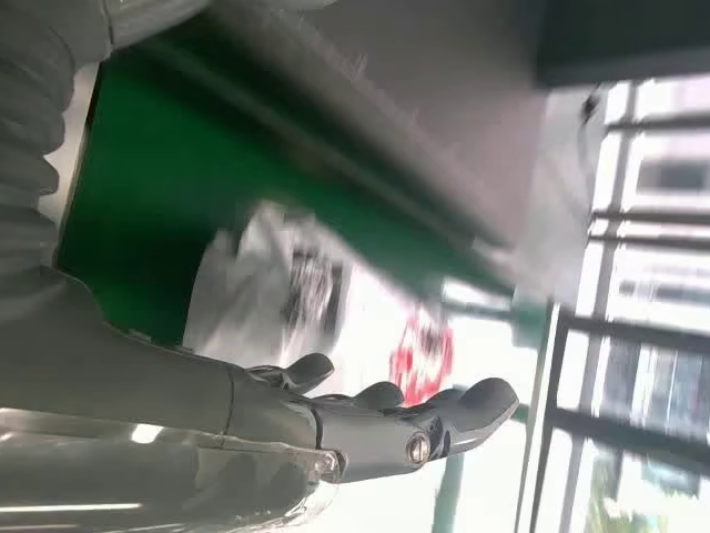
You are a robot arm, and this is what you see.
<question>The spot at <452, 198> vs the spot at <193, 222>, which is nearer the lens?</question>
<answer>That's the spot at <193, 222>.</answer>
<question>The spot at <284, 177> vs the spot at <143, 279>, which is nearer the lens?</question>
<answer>That's the spot at <143, 279>.</answer>
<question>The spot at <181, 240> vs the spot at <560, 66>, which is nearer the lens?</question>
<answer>That's the spot at <181, 240>.</answer>
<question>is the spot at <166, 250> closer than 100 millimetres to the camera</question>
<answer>no</answer>
